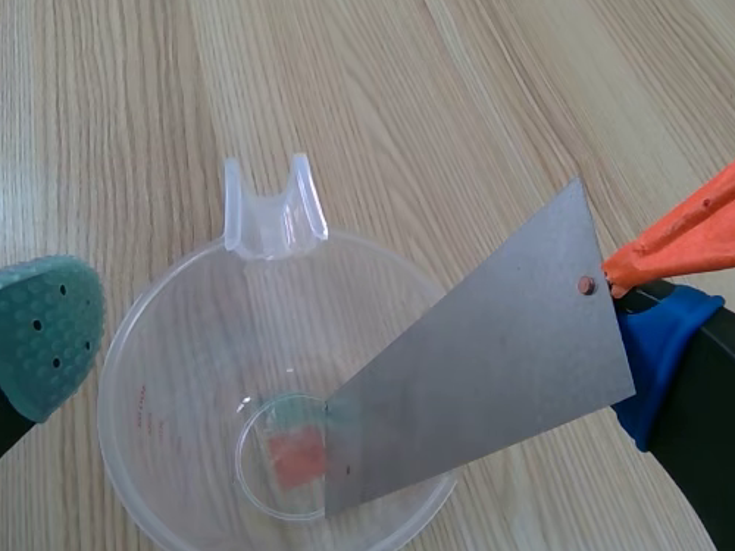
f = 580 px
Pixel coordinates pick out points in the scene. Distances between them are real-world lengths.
[request] I'd like to know the distance between point (551,447) and point (588,307). A rough figure will do. Reply in plain English.
[reply] Close to 16 centimeters.
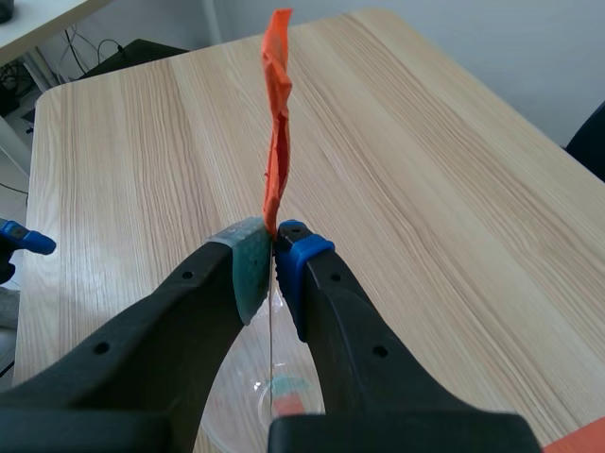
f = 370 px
[request] I'd like to know the distance between point (198,359) and point (164,97). A rough figure will do. Reply in plain English.
[reply] Close to 52 centimeters.
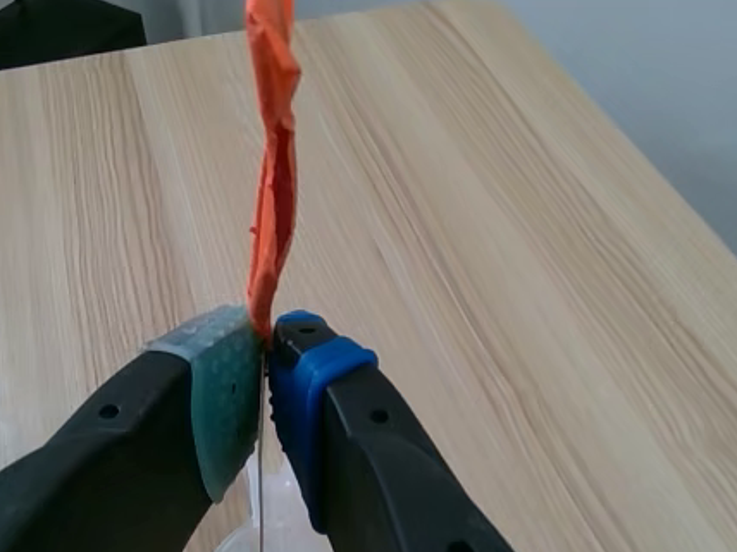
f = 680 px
[request] I'd like to know the distance between point (7,42) and point (675,148). A rough figure will do. Reply in plain English.
[reply] Close to 101 centimeters.
